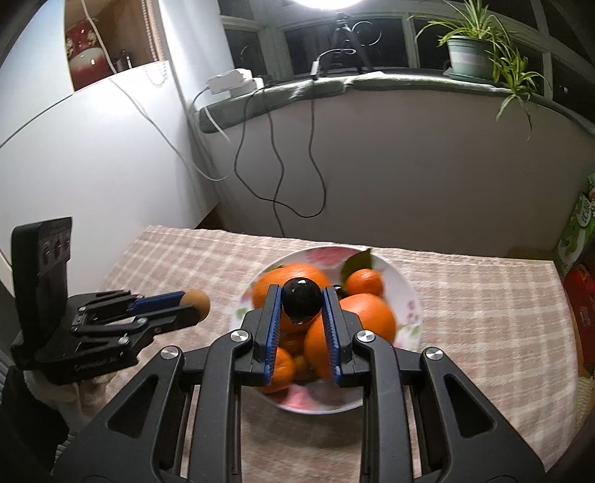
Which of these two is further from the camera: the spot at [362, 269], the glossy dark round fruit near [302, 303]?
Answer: the spot at [362, 269]
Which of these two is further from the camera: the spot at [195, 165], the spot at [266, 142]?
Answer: the spot at [195, 165]
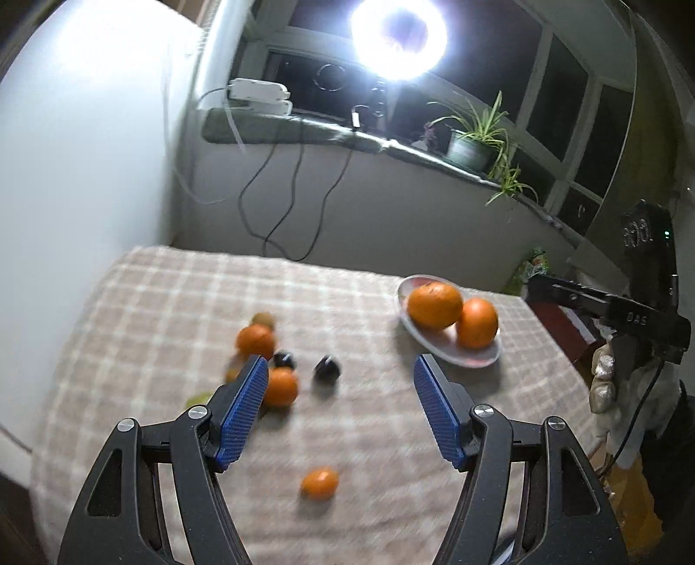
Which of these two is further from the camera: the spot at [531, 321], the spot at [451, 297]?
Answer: the spot at [531, 321]
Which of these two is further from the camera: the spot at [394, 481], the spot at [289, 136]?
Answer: the spot at [289, 136]
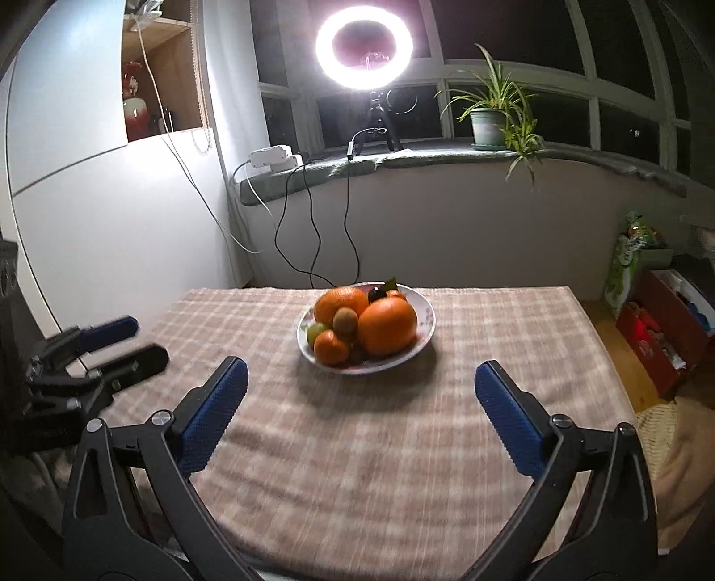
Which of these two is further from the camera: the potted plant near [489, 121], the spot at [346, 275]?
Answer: the spot at [346, 275]
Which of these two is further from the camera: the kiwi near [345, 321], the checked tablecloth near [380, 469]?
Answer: the kiwi
